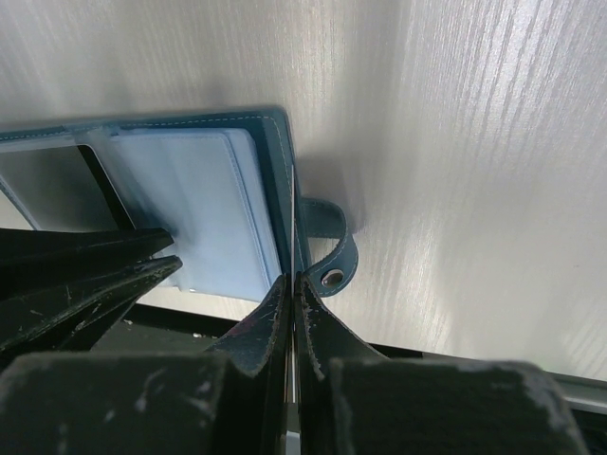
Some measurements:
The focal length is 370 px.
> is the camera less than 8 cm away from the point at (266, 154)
Nope.
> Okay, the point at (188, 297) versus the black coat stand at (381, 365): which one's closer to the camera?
Not in this picture.
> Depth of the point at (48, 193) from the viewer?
Roughly 18.3 cm.
